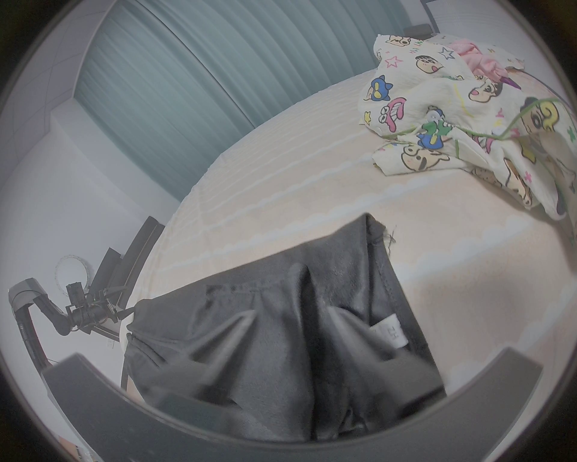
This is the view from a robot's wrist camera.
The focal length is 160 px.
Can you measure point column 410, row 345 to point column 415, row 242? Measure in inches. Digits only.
2.8
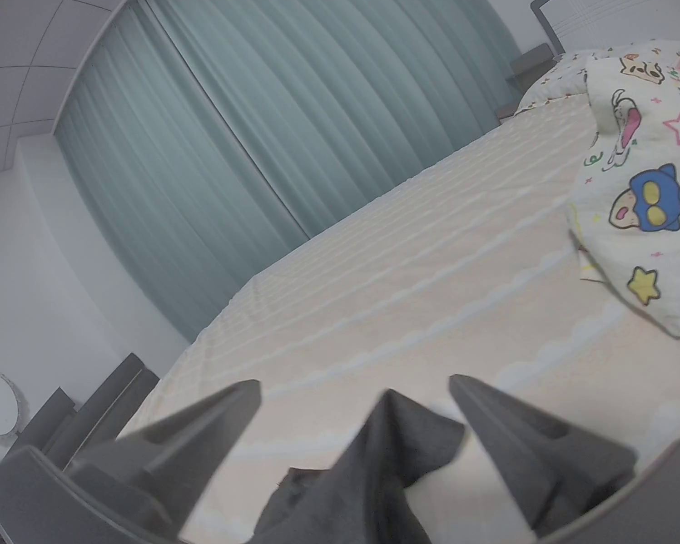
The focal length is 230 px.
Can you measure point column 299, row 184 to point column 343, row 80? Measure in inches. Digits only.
24.5
